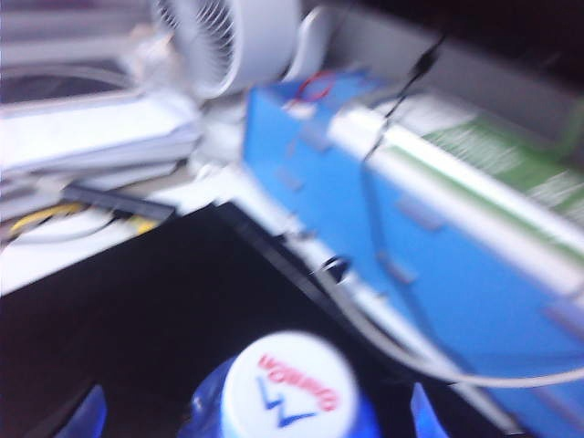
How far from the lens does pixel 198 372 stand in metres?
0.29

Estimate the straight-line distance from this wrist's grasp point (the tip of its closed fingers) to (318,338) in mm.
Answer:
239

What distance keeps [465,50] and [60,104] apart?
45.6cm

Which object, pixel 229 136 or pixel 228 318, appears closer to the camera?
pixel 228 318

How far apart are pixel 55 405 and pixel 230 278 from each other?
0.15 meters

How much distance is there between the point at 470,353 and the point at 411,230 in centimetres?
10.8

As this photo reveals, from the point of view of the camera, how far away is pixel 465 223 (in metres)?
0.31

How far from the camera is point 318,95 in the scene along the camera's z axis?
468mm

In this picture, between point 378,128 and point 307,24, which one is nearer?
point 378,128

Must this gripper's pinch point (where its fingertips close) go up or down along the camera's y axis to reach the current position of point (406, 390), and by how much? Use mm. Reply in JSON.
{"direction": "down", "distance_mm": 88}

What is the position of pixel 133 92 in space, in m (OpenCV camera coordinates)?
(-0.220, -0.169, 0.562)

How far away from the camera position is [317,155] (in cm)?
40.6

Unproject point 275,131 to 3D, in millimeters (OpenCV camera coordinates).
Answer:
(-24, -92, 444)

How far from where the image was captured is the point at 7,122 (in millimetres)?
472

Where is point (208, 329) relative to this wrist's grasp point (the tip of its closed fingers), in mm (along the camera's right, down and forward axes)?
(-59, 49, 223)

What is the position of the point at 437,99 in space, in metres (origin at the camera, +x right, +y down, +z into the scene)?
(0.153, -0.130, 0.456)

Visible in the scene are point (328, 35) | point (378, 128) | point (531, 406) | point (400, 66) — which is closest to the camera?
point (531, 406)

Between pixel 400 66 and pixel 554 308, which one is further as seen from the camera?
pixel 400 66

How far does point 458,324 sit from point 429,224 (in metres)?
0.08

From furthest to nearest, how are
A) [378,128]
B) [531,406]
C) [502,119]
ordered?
[502,119], [378,128], [531,406]

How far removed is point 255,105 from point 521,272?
12.08 inches

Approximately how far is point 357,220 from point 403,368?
135mm

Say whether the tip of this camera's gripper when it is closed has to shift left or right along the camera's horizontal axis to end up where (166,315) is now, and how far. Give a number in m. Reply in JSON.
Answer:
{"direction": "left", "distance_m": 0.092}

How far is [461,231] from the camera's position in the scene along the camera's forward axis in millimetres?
309

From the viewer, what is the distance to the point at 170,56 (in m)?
0.58

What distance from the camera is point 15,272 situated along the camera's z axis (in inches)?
14.33

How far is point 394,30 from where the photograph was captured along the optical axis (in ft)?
1.54
